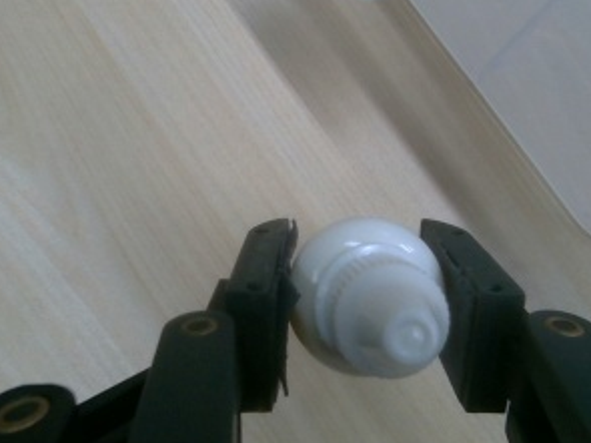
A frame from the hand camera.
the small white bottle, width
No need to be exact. 26 millimetres.
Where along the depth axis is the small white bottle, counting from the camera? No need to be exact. 70 millimetres.
